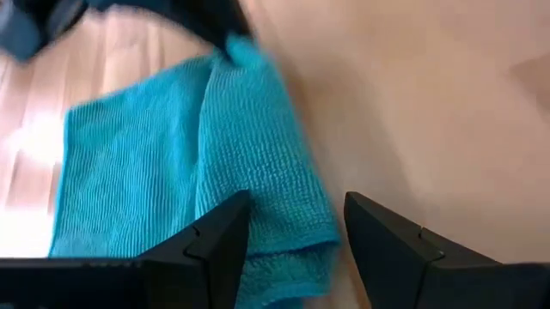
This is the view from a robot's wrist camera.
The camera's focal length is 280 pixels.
left-right and up-down from the gripper's centerline to the teal microfiber towel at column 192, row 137: 5.6 centimeters to the left / 1.4 centimeters up
the teal microfiber towel offset from the fingertips along pointing direction: 4.7 centimeters
